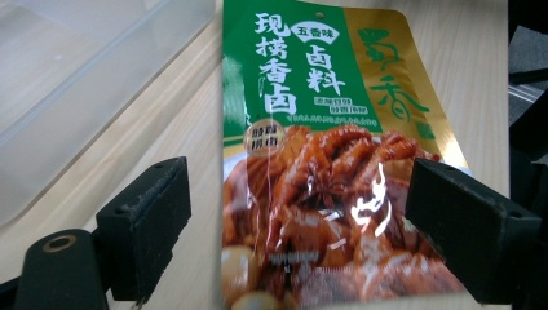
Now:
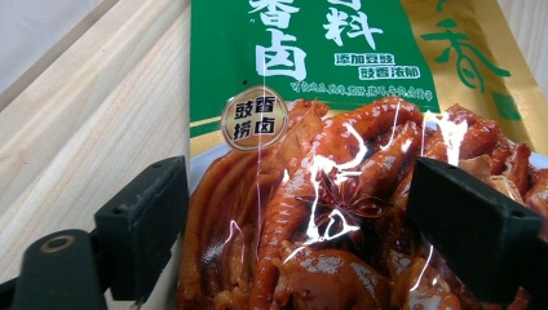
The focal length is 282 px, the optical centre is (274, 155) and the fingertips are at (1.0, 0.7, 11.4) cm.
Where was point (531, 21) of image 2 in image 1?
[446, 76]
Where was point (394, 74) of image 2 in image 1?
[352, 110]
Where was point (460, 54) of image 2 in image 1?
[394, 99]
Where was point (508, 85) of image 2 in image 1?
[427, 117]
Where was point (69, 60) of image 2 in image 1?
[143, 100]
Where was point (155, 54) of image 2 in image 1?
[199, 96]
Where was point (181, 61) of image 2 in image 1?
[215, 101]
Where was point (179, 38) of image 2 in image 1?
[213, 85]
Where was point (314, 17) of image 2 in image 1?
[301, 74]
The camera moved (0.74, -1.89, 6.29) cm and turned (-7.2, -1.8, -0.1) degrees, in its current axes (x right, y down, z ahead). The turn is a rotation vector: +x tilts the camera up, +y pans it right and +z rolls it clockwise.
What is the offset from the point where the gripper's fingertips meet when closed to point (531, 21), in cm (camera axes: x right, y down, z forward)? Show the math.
Same point in image 1: (446, 76)
Lens distortion: small
Without the rotation = (446, 76) rotated by (7.2, 1.8, 0.1) degrees = (467, 34)
Disparity in x = 467 - 531 = -64 px
Pixels from centre = 467 - 274 = 193 px
Depth = (focal length × move right - pixels from centre × move ahead) / disparity = (282 × 0.74 - 193 × 6.29) / (-64) = (208.68 - 1213.97) / (-64) = -1005.29 / (-64) = 15.7 cm
Right of the camera ≈ 14.5 cm
Down from the camera ≈ -7.5 cm
From the fingertips = (right, down, depth) - fingertips = (14.5, -7.5, 15.7) - (1.0, 0.7, 11.4) = (13.5, -8.2, 4.3) cm
Between the fingers? no
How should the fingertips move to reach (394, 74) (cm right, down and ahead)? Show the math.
Same point in image 1: (352, 110)
Lens distortion: small
Without the rotation = (352, 110) rotated by (7.2, 1.8, 0.1) degrees = (364, 72)
Disparity in x = 364 - 394 = -30 px
Pixels from centre = 364 - 274 = 90 px
Depth = (focal length × move right - pixels from centre × move ahead) / disparity = (282 × 0.74 - 90 × 6.29) / (-30) = (208.68 - 566.1) / (-30) = -357.42 / (-30) = 11.9 cm
Right of the camera = (x - centre x) × depth / focal length = (394 - 274) × 11.9 / 282 = 5.1 cm
Down from the camera = (y - centre y) × depth / focal length = (74 - 155) × 11.9 / 282 = -3.4 cm
From the fingertips = (right, down, depth) - fingertips = (5.1, -3.4, 11.9) - (1.0, 0.7, 11.4) = (4.1, -4.1, 0.5) cm
Between the fingers? no
